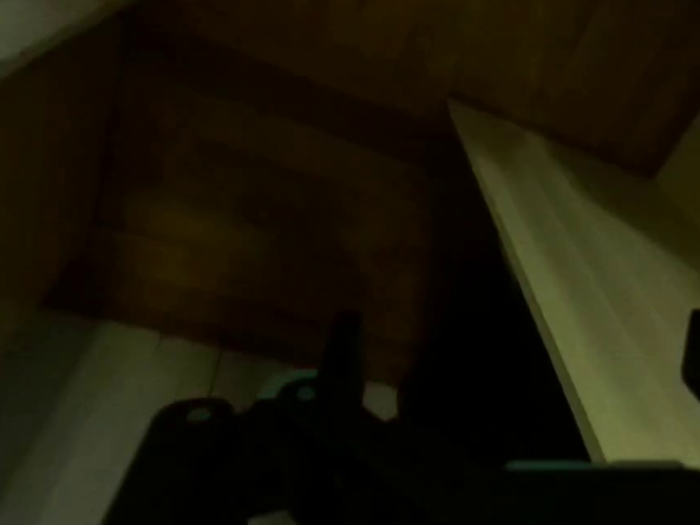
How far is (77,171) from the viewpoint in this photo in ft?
3.34

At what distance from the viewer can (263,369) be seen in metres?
1.60

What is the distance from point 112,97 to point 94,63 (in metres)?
0.16

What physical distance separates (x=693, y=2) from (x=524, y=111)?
0.34 m

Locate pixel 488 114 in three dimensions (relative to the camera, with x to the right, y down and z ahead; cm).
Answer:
(26.2, -28.1, 111.2)

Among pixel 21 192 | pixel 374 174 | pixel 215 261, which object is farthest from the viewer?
pixel 215 261

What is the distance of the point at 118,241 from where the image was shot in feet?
4.22

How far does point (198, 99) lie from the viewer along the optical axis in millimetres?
1089

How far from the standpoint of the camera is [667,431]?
0.55 m

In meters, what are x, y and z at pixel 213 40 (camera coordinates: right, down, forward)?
(-0.224, -0.369, 1.025)

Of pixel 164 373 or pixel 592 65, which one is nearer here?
pixel 592 65

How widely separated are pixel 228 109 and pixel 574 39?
24.73 inches

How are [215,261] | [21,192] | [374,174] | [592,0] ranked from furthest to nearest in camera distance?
1. [215,261]
2. [374,174]
3. [592,0]
4. [21,192]

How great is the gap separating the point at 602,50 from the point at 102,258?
1.07 meters

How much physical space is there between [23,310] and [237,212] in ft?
1.38

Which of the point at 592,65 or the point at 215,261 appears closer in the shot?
the point at 592,65

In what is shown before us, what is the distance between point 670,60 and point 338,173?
0.66 metres

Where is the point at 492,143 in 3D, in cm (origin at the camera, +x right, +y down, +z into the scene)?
(24.1, -20.1, 99.2)

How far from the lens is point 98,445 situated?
50.60 inches

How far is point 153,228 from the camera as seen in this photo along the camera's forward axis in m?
1.27

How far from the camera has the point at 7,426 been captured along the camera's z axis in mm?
1232

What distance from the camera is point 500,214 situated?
30.81 inches

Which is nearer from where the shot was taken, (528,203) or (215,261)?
(528,203)
